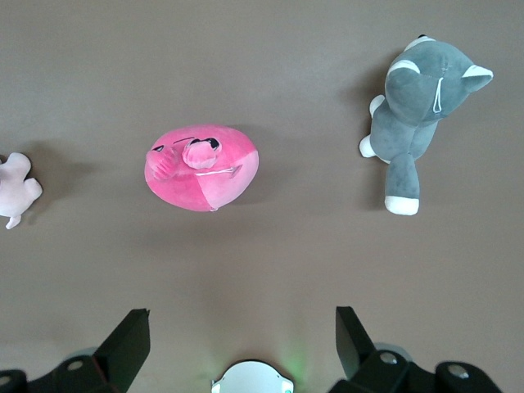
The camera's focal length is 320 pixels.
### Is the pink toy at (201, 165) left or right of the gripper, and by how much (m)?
Left: 0.072 meters

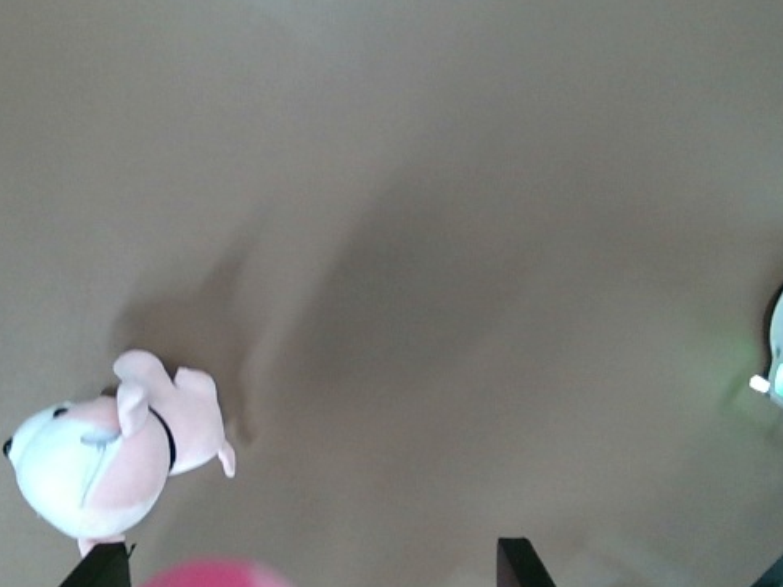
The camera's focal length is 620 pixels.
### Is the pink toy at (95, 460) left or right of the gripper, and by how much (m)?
Left: 0.167 meters

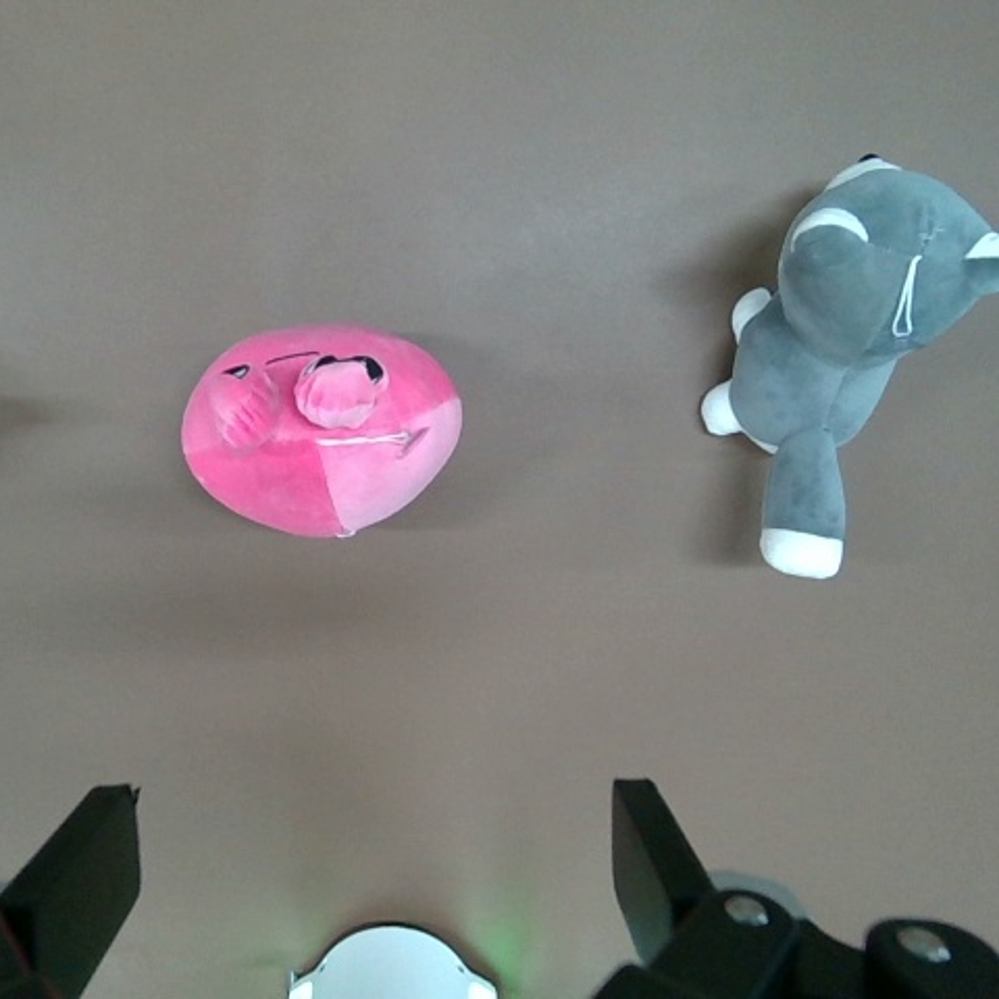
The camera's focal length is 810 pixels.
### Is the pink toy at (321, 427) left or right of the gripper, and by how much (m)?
Left: 0.050 meters

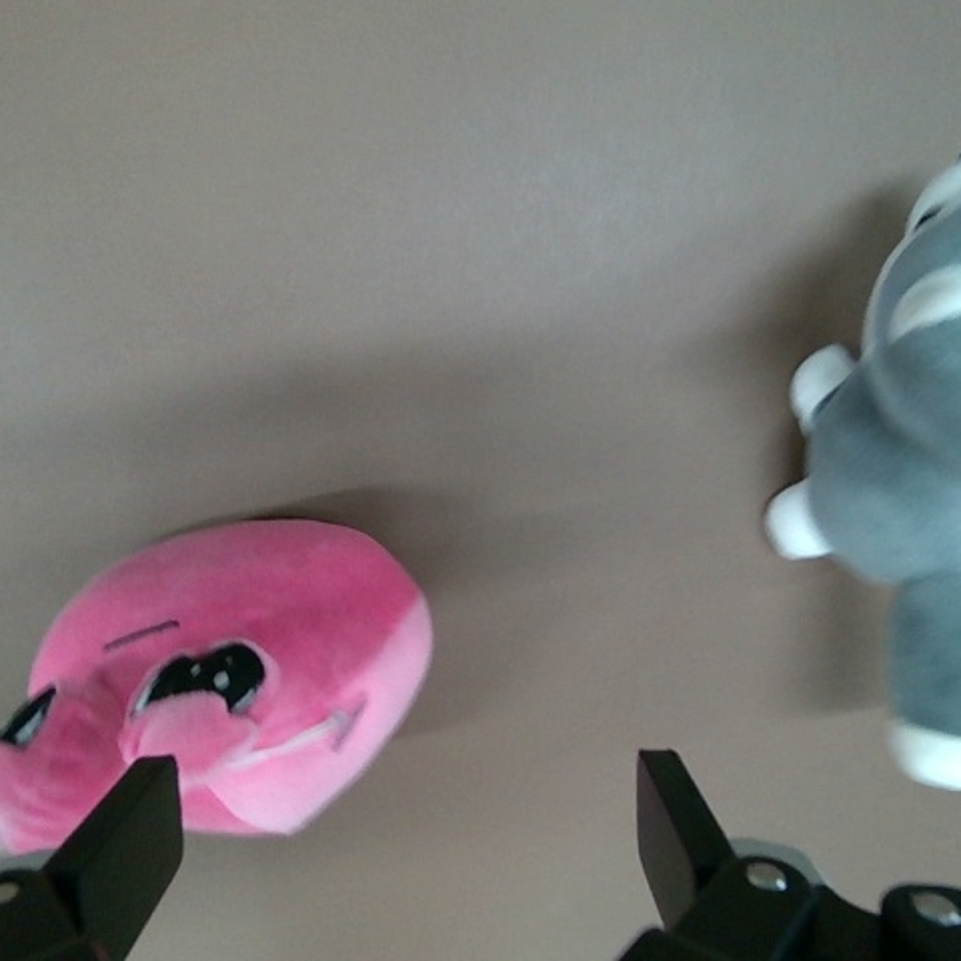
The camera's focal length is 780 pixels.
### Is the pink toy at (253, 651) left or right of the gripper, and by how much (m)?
Left: 0.064 meters

